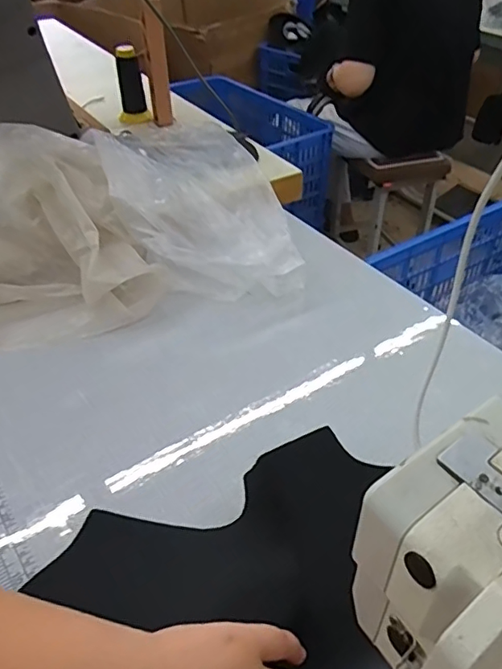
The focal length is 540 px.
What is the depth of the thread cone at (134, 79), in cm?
98.9
